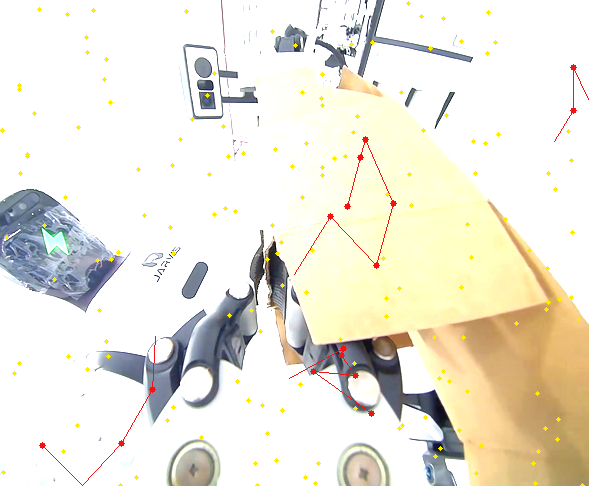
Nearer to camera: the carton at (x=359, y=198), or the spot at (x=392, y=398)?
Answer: The spot at (x=392, y=398).
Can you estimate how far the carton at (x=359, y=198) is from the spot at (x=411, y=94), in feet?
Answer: About 2.8 feet, straight-line.
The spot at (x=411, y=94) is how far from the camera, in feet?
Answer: Looks like 2.2 feet.
